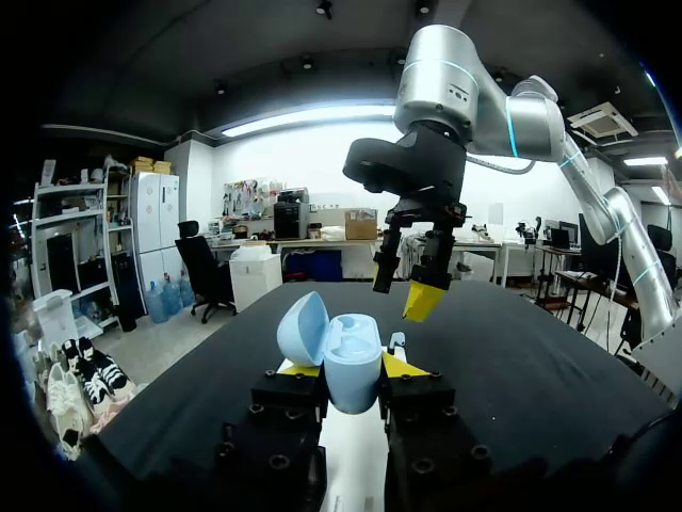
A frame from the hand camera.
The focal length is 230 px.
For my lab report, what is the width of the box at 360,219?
About 34 centimetres.
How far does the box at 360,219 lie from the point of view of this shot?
About 241 centimetres.
